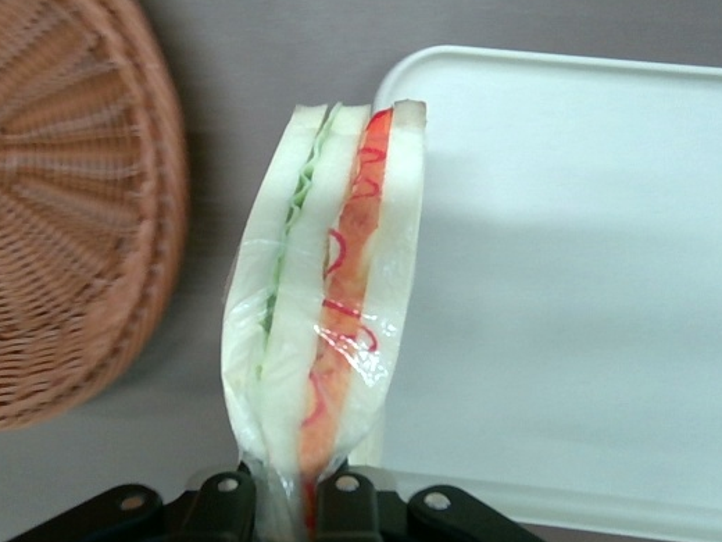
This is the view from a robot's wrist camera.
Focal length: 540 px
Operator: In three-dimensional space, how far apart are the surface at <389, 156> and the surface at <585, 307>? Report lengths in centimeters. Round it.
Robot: approximately 18 cm
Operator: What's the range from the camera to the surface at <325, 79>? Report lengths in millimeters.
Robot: approximately 276 mm
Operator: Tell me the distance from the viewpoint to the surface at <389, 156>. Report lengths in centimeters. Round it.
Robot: approximately 17 cm
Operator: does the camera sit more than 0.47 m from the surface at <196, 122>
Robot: no
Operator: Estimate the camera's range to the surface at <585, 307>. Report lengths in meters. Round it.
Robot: approximately 0.30 m
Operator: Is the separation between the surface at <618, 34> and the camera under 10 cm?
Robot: no
